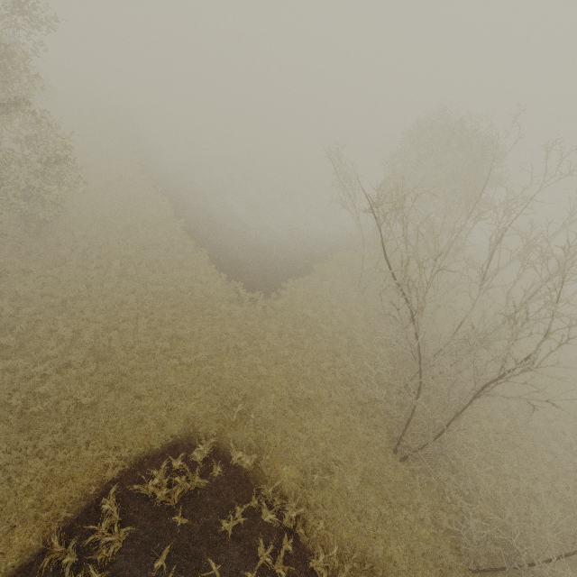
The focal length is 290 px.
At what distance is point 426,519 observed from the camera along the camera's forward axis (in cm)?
1176

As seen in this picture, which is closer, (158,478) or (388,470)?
(158,478)

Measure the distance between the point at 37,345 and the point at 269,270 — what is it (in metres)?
13.7

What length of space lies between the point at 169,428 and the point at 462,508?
13.2 metres

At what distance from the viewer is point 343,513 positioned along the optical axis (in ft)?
37.8

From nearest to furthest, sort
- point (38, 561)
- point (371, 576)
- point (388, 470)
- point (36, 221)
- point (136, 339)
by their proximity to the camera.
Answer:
point (38, 561)
point (371, 576)
point (388, 470)
point (136, 339)
point (36, 221)

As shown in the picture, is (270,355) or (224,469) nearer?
(224,469)

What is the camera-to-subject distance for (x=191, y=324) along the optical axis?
1655cm

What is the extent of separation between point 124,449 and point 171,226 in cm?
1578

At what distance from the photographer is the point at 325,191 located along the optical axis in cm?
3494

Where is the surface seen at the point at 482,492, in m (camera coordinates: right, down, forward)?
(8.74, 9.18, 12.98)

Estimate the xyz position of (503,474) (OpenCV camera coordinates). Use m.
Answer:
(10.48, 9.07, 14.06)

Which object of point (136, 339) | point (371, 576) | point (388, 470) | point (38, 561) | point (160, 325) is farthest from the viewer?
point (160, 325)

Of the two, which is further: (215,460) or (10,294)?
(10,294)

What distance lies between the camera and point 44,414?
11.8 m

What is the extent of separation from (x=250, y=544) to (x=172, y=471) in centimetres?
387

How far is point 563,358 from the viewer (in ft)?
68.2

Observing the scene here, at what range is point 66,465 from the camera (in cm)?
1076

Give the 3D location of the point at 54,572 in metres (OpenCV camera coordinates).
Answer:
(-7.19, 8.71, 8.87)

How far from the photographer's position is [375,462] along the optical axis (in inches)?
505

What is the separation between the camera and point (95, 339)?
14602mm

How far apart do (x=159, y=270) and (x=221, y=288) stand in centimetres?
420
